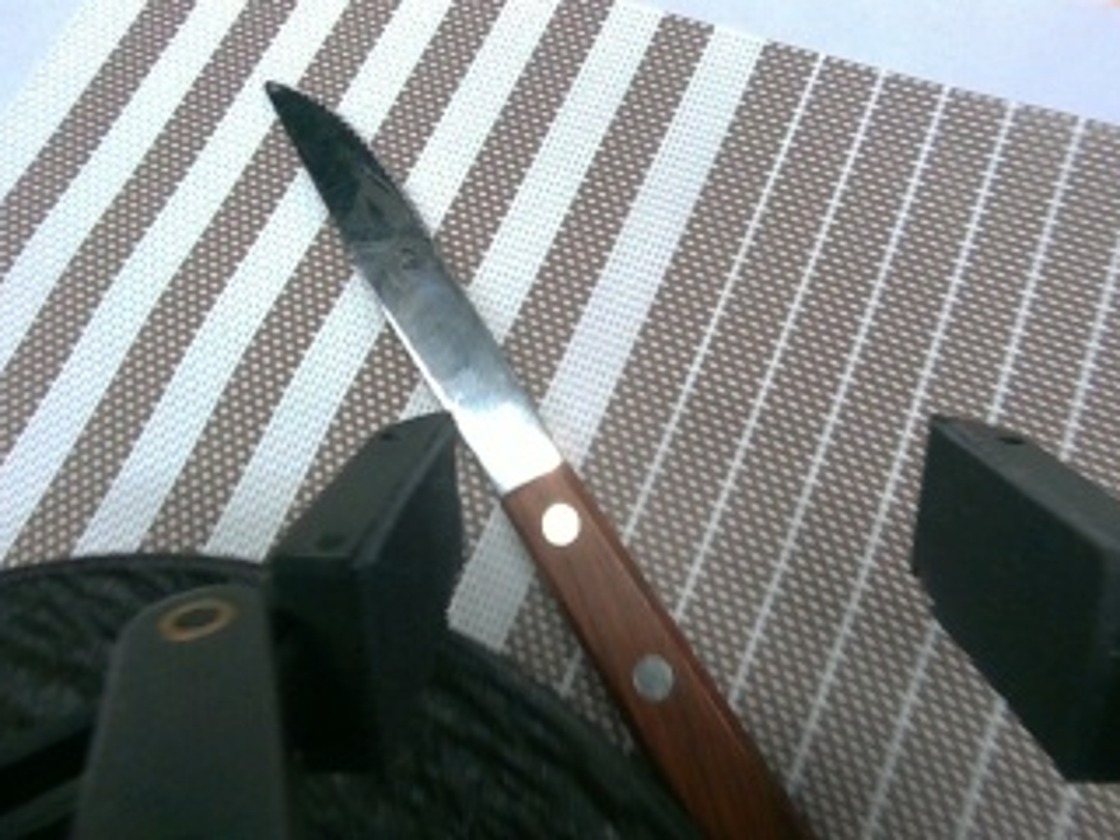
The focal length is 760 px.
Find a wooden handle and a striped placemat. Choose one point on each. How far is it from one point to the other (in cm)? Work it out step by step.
Wooden handle: at (684, 726), depth: about 11.3 cm
Striped placemat: at (792, 250), depth: about 14.2 cm
Offset across the image: about 8.0 cm
Depth offset = 14.2 - 11.3 = 2.9 cm
Straight-line distance = sqrt(offset across the image^2 + depth offset^2) = sqrt(8.0^2 + 2.9^2) = 8.5 cm
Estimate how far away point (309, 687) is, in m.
0.07
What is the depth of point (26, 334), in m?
0.15
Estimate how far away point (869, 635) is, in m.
0.12
